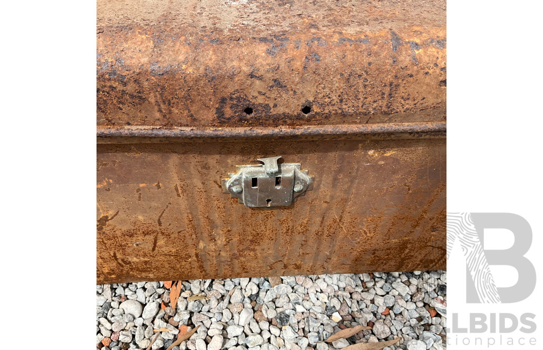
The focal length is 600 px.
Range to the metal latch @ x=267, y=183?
63.1 cm
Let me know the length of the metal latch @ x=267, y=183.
9.8 cm
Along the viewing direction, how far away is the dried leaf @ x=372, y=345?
78.7 cm
